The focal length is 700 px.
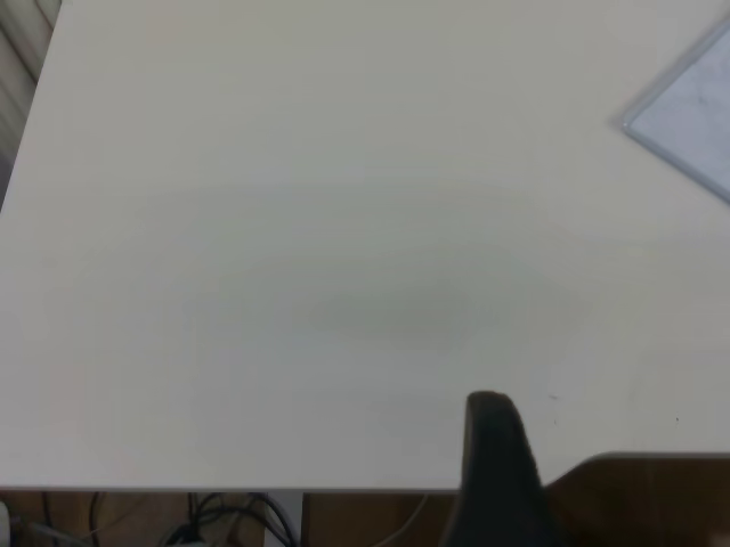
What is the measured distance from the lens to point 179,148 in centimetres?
58.0

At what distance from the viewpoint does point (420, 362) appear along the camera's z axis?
1.614 feet

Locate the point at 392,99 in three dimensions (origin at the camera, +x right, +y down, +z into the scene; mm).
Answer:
(17, -155, 592)

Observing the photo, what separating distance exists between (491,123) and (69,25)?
39.4cm

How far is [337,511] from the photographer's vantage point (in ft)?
4.02

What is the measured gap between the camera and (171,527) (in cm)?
122.7

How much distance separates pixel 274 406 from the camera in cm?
48.3

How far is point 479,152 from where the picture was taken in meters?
0.57

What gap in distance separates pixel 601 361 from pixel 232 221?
0.29 m

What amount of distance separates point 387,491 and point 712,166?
0.35 meters

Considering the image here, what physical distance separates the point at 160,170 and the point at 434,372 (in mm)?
278

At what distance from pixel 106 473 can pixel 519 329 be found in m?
0.30

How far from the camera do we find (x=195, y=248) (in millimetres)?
539

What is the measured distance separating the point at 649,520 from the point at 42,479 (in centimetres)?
105.2

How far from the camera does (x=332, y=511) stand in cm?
122.6

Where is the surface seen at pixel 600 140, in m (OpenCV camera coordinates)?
(0.183, -0.114, 0.566)

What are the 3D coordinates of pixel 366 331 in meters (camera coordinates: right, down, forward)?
(-0.004, 0.036, 0.504)

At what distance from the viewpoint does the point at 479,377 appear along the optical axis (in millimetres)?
485
